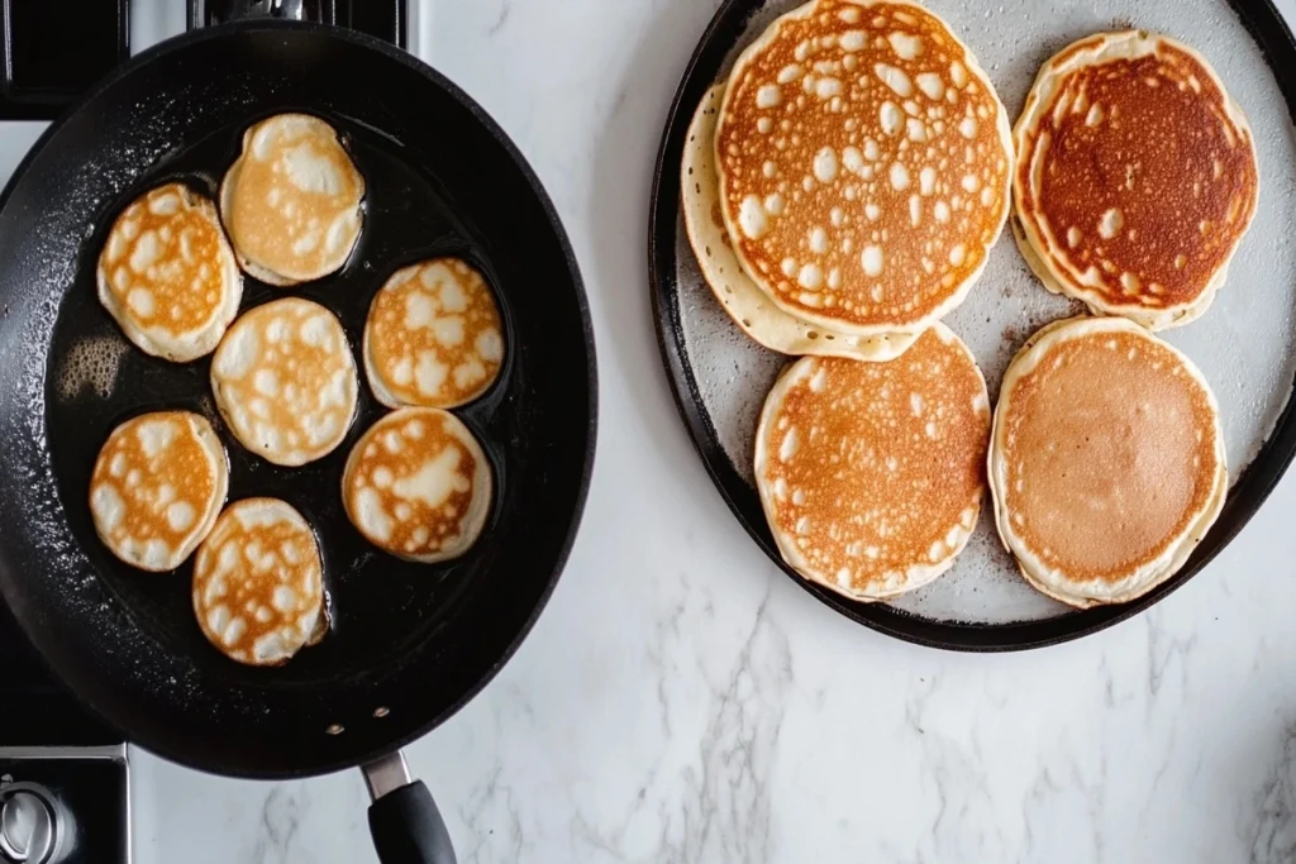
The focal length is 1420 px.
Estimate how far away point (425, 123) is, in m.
0.538
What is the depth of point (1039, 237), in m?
0.538
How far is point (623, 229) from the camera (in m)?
0.563
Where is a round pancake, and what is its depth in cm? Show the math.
Pixel: (1133, 176)
Edge pixels: (1118, 34), (1153, 329)
Size in pixels = √((1153 − 1118)² + (329 − 34)²) = 297 px
Real size ≈ 11.3 cm
Depth = focal length × real size ÷ size in pixels = 1420 × 11.3 ÷ 297 = 54.0 cm
